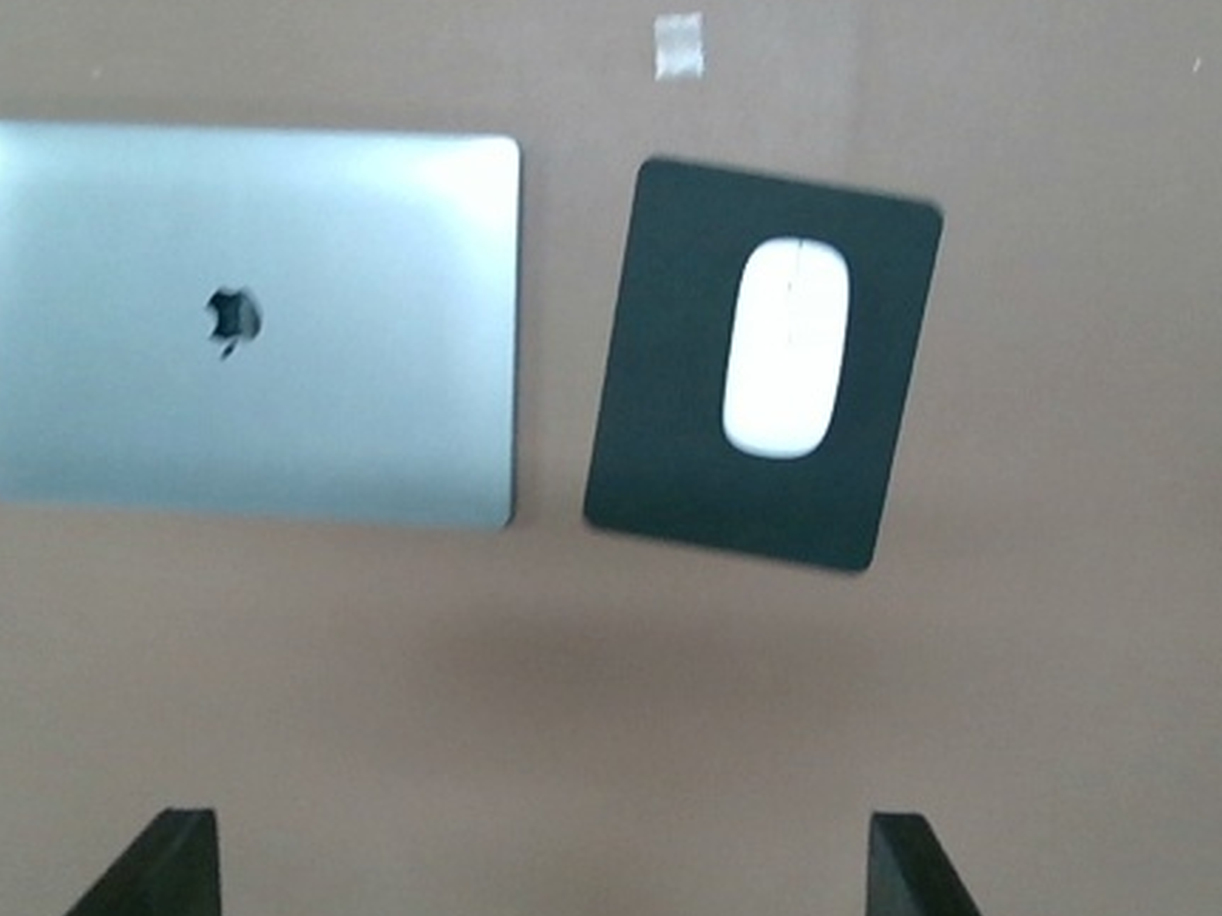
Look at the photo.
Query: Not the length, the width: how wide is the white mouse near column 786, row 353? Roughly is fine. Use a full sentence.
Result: For the white mouse near column 786, row 353, the width is 2 inches.
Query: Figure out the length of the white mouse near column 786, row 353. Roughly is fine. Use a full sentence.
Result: Physically, the white mouse near column 786, row 353 is about 5 inches in length.
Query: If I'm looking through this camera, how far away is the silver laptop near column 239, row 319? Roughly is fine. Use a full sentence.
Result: The distance between the camera and the silver laptop near column 239, row 319 comes out to 24 inches.
